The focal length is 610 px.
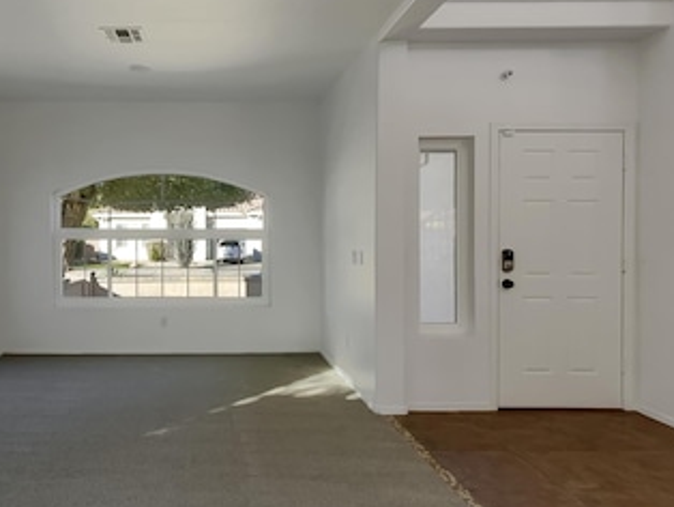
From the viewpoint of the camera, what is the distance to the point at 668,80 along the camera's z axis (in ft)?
15.0

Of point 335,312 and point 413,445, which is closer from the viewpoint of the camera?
point 413,445

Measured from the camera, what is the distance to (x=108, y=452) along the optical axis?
3350 mm

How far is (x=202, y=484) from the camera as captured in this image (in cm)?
302

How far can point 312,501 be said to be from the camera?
2939 millimetres

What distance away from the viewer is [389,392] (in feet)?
14.4

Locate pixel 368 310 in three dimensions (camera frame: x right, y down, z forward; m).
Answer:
(0.18, 0.41, 4.55)

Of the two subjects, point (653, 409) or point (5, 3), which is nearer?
point (5, 3)

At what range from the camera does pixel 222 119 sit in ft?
20.3

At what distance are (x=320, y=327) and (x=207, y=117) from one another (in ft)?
8.11

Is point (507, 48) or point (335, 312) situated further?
point (335, 312)

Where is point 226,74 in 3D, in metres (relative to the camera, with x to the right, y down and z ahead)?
(-0.96, -1.52, 5.08)

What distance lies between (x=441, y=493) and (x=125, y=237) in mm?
4261

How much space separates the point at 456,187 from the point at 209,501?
9.46 feet

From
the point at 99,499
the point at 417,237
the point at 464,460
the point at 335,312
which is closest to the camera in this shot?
the point at 99,499

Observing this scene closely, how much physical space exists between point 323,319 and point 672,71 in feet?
11.5

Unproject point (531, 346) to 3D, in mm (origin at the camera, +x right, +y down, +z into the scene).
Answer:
(1304, 658, 4753)

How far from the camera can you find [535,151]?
4.69m

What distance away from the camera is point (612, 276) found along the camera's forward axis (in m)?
4.80

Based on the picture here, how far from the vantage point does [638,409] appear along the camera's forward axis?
486 cm

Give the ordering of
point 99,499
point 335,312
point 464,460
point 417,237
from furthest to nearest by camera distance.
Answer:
1. point 335,312
2. point 417,237
3. point 464,460
4. point 99,499

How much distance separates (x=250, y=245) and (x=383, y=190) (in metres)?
2.51

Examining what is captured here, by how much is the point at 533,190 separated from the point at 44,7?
3.48m
